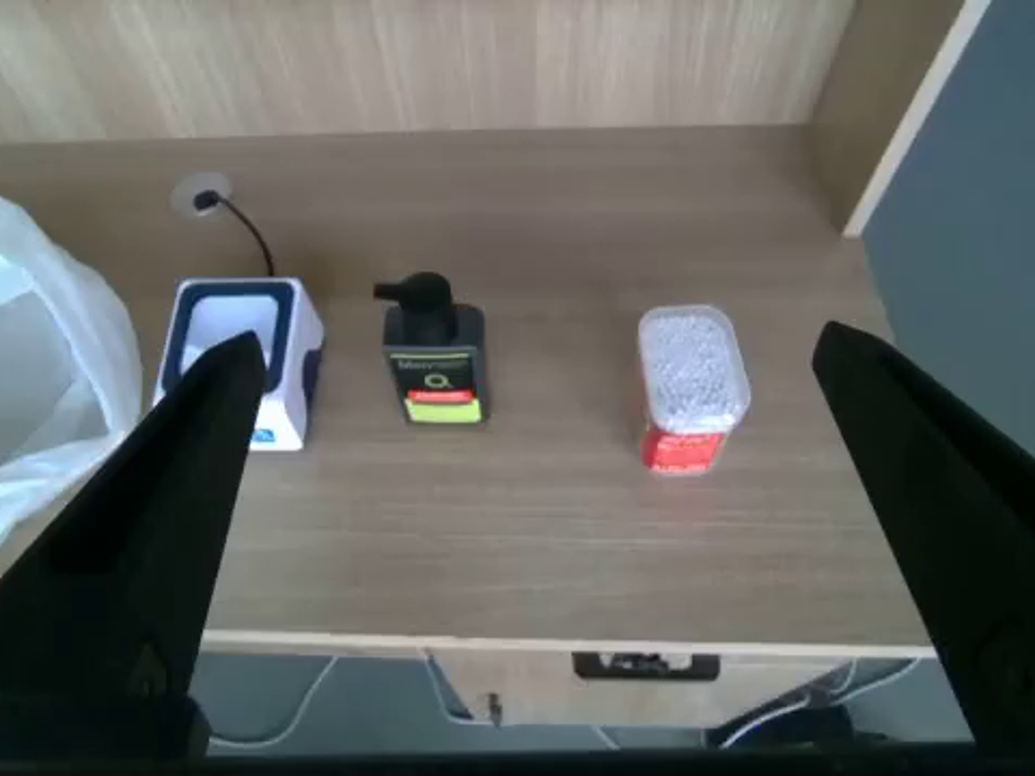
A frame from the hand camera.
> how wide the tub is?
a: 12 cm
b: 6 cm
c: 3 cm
b: 6 cm
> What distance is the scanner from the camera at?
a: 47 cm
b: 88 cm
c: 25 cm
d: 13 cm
a: 47 cm
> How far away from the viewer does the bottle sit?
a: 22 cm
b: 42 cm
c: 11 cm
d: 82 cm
b: 42 cm
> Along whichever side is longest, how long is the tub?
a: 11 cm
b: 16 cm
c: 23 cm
a: 11 cm
